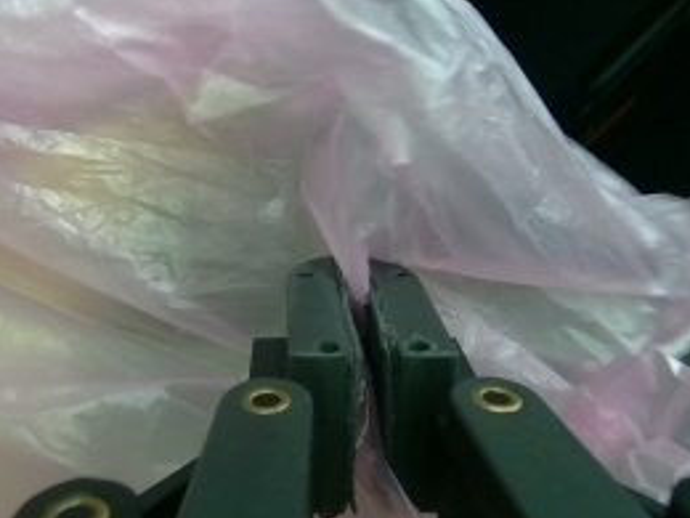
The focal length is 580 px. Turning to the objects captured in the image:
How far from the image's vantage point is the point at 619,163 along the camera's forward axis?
5.718ft

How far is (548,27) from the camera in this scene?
4.378ft

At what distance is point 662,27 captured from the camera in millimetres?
1720

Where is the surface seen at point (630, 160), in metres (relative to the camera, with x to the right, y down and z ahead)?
(0.812, -0.281, 1.715)

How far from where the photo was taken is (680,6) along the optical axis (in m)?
1.677

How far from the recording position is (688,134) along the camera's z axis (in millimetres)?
1571

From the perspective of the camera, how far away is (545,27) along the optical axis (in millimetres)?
1336

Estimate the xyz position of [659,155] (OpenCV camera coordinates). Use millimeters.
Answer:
(845, -279, 1624)

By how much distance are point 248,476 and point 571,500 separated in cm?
3.1

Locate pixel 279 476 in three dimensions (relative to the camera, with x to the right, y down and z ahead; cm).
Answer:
(-0.7, 2.2, 5.7)

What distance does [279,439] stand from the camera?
0.062 metres

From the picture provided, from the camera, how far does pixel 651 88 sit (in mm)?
1766

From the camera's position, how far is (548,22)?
1.331m
